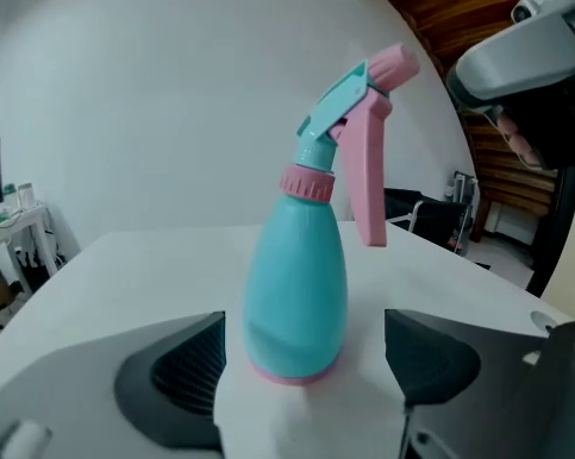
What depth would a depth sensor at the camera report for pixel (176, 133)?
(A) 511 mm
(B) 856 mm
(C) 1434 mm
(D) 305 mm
(B)
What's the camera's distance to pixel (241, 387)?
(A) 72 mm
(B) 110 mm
(B)
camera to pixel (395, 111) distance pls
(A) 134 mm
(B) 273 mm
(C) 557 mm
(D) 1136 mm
(D)
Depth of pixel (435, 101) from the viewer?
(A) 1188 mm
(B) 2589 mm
(A)
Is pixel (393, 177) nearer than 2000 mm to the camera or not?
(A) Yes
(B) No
(A)
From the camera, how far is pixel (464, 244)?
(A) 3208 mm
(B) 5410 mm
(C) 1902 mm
(C)
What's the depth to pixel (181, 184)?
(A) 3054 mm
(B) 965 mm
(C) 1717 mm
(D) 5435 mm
(B)
